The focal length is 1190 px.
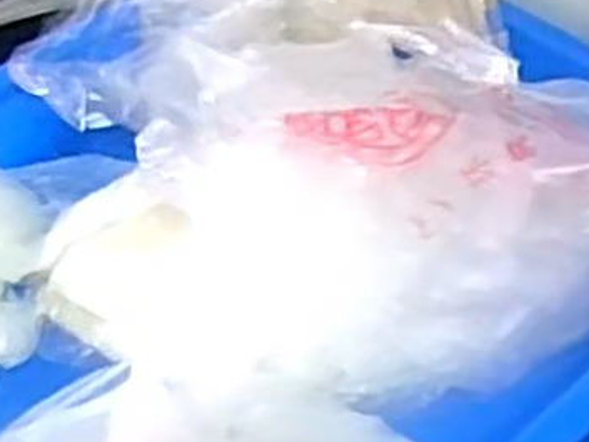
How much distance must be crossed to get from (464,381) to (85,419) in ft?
0.695

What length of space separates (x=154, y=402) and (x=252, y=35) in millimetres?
282

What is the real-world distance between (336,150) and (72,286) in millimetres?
184

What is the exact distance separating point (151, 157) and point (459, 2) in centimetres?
24.7

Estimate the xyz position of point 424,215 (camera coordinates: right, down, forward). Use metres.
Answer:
(0.068, -0.003, 0.655)

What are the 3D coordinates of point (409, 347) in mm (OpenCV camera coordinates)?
(61, 69, 670)

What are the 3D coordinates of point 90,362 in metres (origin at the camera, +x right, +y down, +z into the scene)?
(-0.121, 0.084, 0.704)

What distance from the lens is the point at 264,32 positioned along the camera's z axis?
794mm

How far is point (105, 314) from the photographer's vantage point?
0.705m

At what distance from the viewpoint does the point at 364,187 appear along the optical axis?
656 mm

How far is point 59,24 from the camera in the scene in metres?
0.756

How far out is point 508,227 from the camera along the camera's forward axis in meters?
0.638

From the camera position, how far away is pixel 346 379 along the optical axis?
2.246ft

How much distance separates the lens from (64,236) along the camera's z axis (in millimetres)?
720

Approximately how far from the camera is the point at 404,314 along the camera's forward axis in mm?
659

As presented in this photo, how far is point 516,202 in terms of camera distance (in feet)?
2.083
